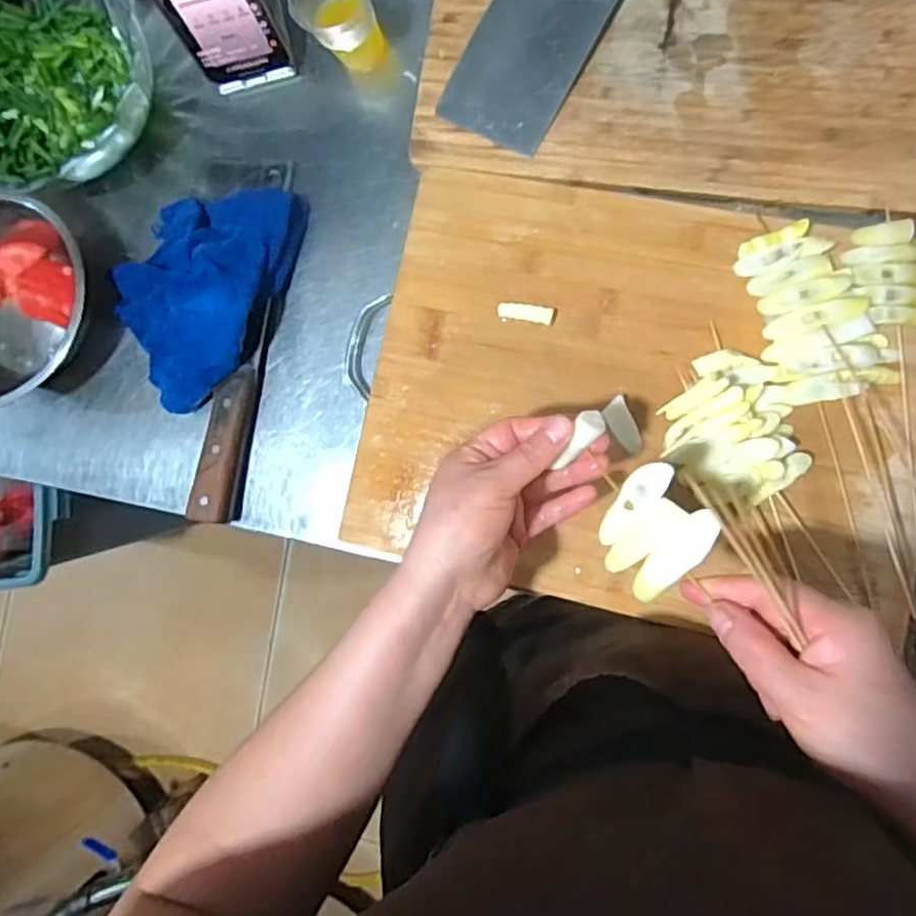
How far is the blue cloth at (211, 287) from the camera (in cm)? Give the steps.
Edge pixels: (297, 194), (149, 379)
Real size ≈ 18.6 cm
Size in pixels = √((297 − 149)² + (379 − 194)²) = 237 px
Focal length ≈ 660 px
Distance from the camera = focal length × real size / size in pixels = 660 × 18.6 / 237 = 51.8 cm
